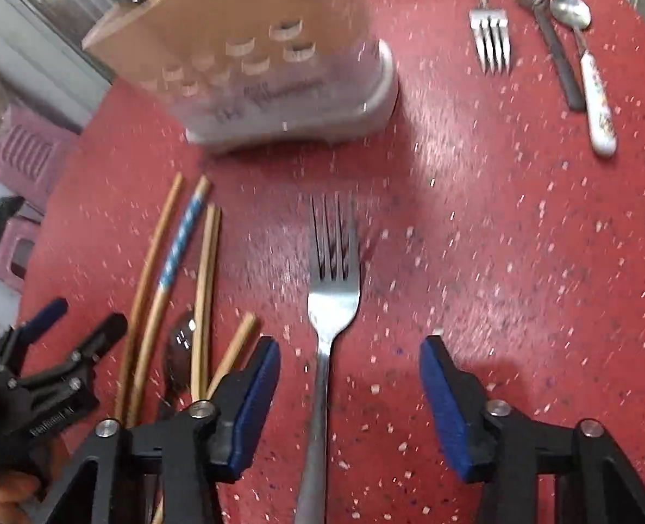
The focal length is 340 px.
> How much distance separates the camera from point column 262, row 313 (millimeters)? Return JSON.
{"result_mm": 169}
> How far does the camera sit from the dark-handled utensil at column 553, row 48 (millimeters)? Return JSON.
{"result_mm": 146}
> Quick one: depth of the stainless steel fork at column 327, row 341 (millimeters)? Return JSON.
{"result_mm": 148}
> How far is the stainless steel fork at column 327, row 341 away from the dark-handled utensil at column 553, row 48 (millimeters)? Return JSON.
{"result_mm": 231}
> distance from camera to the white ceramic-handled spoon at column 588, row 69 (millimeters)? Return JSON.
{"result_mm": 126}
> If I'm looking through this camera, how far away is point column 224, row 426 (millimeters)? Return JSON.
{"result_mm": 73}
